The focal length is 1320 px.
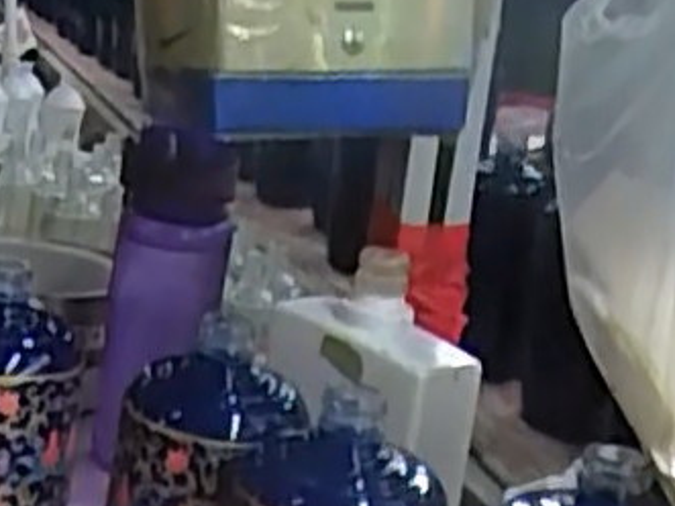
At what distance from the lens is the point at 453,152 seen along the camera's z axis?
0.68m

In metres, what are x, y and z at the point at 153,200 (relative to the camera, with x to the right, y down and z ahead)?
(-0.116, -0.033, 0.834)

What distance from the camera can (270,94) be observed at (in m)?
0.61

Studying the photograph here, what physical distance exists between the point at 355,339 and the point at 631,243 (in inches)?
7.32

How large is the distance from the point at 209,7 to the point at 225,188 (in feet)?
0.82

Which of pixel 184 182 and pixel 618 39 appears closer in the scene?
pixel 618 39

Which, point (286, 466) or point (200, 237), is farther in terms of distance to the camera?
point (200, 237)

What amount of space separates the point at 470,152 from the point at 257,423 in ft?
0.64

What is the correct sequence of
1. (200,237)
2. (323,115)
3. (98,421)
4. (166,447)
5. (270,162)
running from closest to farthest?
(166,447) < (323,115) < (200,237) < (98,421) < (270,162)

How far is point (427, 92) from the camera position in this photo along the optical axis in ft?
2.13

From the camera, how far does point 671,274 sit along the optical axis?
471 mm

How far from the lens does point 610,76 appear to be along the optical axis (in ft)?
1.71

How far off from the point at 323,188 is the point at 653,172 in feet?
3.27

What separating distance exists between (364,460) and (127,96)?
1.80m

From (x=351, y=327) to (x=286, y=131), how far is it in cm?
10.4

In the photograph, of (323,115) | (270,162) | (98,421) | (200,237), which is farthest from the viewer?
(270,162)

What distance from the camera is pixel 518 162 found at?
1.05 metres

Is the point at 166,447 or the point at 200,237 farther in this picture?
the point at 200,237

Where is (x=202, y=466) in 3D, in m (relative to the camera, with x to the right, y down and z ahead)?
(-0.056, 0.088, 0.550)

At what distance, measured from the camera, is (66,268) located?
97.3 centimetres

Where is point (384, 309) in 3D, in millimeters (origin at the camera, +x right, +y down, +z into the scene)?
(22, 27, 652)

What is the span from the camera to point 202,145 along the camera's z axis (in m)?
0.82

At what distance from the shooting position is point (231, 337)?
57.8 centimetres
